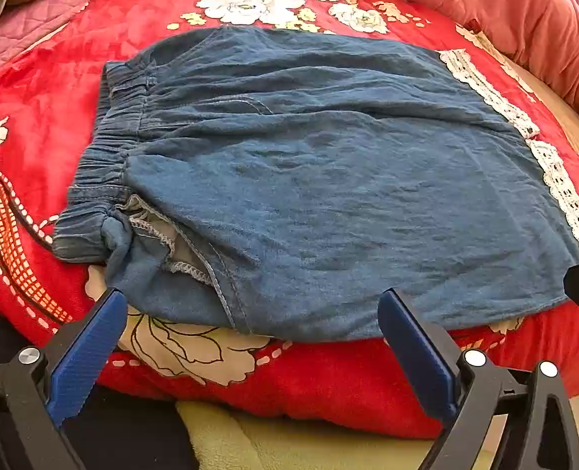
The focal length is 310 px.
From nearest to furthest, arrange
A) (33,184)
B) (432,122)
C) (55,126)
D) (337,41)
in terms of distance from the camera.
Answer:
(33,184)
(55,126)
(432,122)
(337,41)

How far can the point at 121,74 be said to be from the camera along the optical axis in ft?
0.714

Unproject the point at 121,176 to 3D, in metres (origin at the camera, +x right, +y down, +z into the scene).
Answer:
(-0.092, -0.032, 0.151)

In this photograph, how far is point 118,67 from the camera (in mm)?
218

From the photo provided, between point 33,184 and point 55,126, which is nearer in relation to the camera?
point 33,184

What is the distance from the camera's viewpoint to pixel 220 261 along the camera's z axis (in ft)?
0.459

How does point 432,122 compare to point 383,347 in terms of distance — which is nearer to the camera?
point 383,347

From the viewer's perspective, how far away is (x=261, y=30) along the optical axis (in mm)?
287

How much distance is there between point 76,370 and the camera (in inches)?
2.51

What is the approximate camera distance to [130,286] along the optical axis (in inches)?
5.03

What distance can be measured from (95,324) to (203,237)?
0.070 metres

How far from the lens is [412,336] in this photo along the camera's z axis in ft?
0.279

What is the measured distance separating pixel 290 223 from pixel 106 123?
0.152m

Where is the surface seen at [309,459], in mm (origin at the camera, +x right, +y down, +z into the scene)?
(15, 118, 131)

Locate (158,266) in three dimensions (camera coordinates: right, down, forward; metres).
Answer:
(-0.061, 0.015, 0.135)

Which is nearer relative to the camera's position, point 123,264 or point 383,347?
point 123,264

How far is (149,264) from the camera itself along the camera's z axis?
0.438 ft

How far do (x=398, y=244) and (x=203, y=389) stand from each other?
0.142 metres

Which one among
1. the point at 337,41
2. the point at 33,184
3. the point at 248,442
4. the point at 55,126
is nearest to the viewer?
the point at 248,442

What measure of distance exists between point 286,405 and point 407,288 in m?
0.094

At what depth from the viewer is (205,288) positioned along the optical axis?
141mm

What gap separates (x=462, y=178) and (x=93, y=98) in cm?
33.5

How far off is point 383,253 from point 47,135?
26.5 centimetres
